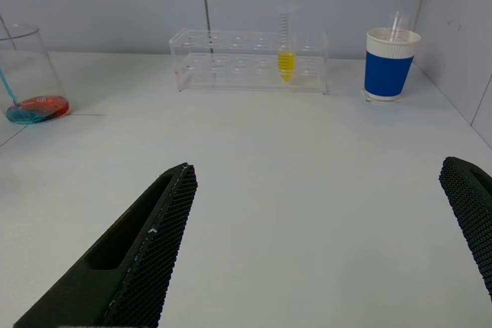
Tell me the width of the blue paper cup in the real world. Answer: About 6.2 cm.
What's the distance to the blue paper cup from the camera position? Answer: About 45.3 cm.
